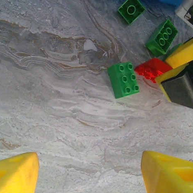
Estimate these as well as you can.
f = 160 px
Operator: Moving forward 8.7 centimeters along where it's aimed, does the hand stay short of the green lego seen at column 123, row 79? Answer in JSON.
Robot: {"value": true}
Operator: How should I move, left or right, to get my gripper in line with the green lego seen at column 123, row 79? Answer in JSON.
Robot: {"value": "right"}
